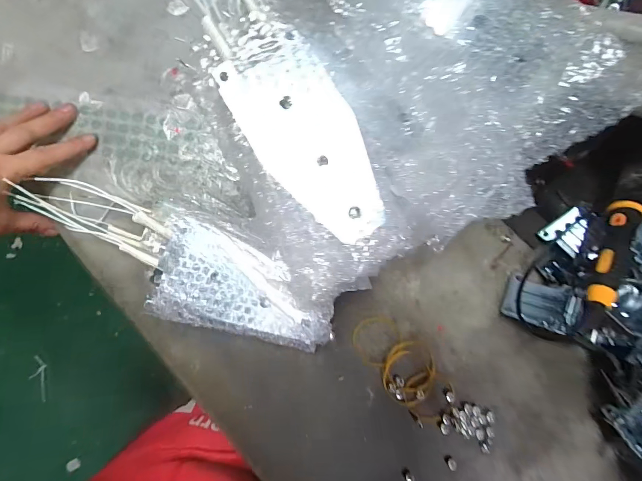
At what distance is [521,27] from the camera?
20.7cm

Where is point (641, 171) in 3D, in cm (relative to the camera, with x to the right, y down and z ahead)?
(28.4, -6.1, 30.1)

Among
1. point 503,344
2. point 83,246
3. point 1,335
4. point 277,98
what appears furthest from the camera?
point 1,335

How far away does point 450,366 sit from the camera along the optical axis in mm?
368

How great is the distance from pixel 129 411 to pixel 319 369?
115.3 cm

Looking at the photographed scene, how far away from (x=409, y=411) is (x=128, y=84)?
446 mm

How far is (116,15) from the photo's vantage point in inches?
13.53

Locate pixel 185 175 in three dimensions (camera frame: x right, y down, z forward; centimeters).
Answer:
(-13.9, -6.7, 34.8)

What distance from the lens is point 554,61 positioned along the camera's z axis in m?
0.209

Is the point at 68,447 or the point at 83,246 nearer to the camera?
the point at 83,246

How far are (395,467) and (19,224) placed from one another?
0.439 metres

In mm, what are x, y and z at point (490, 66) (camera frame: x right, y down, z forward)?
(106, -108, 211)

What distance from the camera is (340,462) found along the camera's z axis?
1.173ft

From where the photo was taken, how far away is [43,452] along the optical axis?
1.057 metres

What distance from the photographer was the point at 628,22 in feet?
0.780

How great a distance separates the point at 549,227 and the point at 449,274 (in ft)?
0.374

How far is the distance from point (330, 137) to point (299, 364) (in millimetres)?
246

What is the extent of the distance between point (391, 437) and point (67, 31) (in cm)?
53.0

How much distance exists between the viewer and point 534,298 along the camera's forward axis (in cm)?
36.1

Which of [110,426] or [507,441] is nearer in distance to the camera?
[507,441]

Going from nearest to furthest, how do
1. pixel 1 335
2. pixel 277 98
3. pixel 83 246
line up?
pixel 277 98 → pixel 83 246 → pixel 1 335

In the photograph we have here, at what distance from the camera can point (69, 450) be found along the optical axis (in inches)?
42.68

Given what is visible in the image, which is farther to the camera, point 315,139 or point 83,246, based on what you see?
point 83,246
